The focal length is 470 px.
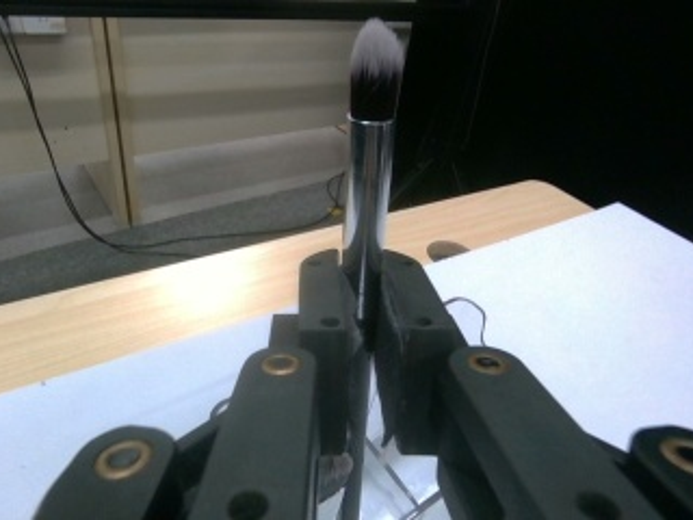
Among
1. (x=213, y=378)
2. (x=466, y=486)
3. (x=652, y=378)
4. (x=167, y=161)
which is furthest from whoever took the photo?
(x=167, y=161)

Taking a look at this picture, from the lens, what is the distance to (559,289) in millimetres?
414

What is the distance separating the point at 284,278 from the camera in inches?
15.50

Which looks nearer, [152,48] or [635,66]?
[635,66]

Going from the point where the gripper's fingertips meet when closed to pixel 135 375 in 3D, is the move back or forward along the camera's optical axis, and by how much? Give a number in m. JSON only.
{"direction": "forward", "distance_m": 0.153}

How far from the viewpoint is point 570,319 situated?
0.383m

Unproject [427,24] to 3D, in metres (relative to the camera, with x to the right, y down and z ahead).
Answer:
(0.203, -0.593, 1.198)

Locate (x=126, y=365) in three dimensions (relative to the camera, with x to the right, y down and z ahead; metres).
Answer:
(-0.132, 0.063, 0.272)

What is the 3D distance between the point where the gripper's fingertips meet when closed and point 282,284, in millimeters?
278

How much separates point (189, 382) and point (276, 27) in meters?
1.332

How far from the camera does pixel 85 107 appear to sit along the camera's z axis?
115.2 cm

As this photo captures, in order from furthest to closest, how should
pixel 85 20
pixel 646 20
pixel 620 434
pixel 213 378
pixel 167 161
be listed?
pixel 167 161 > pixel 85 20 > pixel 646 20 > pixel 620 434 > pixel 213 378

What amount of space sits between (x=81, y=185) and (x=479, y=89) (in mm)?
1334

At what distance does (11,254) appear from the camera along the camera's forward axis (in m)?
1.268

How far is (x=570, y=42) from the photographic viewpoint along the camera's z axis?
43.92 inches

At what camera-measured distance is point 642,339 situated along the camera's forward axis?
38.0cm

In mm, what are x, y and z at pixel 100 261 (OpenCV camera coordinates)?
(-717, 3, 1319)

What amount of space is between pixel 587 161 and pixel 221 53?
100.0 cm

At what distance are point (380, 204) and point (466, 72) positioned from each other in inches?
54.59

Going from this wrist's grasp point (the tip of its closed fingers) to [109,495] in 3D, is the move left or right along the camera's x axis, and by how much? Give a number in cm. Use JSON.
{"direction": "left", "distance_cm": 2.6}

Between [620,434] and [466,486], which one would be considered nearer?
[466,486]

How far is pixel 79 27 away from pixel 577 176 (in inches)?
48.69

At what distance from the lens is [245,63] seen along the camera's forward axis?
1.373 metres

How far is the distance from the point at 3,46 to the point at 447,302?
1.137 m

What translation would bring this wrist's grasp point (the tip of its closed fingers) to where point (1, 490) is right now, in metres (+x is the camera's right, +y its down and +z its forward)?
(-0.161, 0.099, 0.091)

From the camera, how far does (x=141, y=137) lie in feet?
4.275

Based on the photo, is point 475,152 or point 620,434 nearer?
point 620,434
